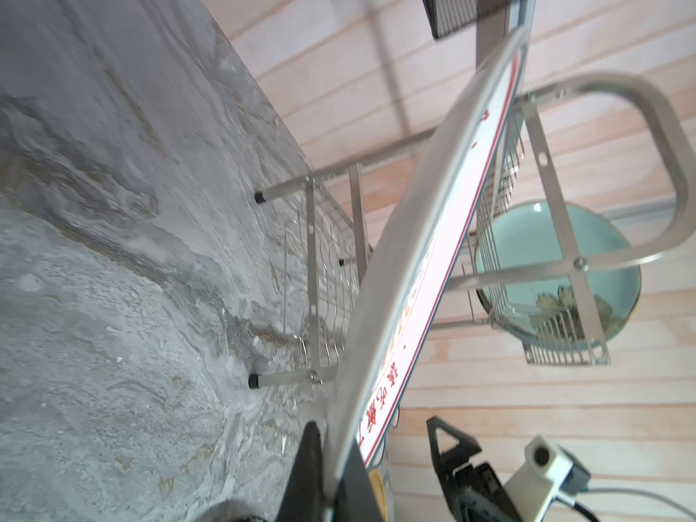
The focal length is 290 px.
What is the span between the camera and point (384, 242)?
0.251ft

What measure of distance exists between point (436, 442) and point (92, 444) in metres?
0.363

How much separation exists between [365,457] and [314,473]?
0.094 m

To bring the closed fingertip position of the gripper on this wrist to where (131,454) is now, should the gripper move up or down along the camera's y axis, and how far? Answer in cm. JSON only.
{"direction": "down", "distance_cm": 7.5}

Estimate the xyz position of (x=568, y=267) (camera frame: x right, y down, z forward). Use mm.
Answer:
(179, 5, 253)

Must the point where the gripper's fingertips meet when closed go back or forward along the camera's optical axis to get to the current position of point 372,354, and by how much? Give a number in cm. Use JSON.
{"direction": "back", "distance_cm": 2.8}

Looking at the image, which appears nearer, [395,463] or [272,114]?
[272,114]

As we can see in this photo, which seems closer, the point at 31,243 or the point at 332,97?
the point at 31,243

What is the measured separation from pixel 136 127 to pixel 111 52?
2.27 inches

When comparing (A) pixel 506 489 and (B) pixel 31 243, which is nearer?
(B) pixel 31 243

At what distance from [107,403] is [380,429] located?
0.603 ft

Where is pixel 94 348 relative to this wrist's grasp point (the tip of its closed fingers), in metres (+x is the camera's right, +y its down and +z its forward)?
(-0.164, 0.002, 0.092)

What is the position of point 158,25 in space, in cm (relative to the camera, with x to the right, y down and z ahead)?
(-19.3, -22.5, 29.1)

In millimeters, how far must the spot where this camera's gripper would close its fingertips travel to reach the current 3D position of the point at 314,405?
396

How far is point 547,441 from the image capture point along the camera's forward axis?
33.0cm

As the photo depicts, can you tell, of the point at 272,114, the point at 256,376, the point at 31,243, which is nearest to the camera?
the point at 31,243

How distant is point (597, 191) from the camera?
2.668ft

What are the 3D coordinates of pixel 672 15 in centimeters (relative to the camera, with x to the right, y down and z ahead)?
(47.7, -33.8, 48.0)

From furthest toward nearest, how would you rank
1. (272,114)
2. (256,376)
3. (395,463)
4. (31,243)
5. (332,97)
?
(395,463) > (332,97) > (272,114) > (256,376) > (31,243)

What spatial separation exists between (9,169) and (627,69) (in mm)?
819

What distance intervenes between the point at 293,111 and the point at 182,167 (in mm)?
314

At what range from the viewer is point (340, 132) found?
0.597m

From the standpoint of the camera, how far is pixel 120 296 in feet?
0.677

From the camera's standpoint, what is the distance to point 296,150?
0.558 m

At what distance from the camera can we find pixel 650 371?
29.61 inches

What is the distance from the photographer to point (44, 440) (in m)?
0.151

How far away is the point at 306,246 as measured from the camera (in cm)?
52.0
